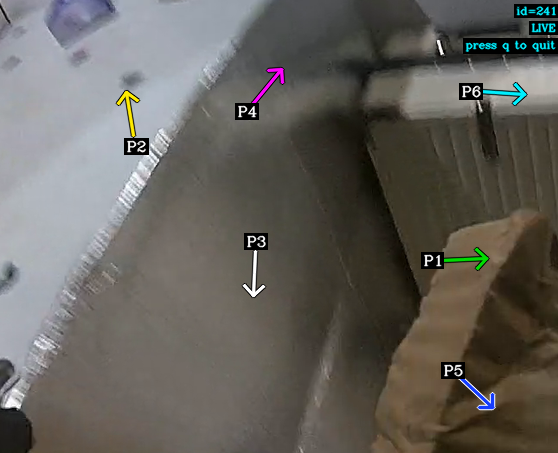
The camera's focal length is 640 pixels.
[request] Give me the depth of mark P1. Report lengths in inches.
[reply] 3.9 inches
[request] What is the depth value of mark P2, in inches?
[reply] 25.1 inches
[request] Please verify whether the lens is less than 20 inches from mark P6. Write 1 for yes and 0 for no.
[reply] 0
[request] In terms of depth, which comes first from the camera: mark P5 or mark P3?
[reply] mark P5
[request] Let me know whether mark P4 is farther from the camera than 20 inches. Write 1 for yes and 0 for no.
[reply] 1
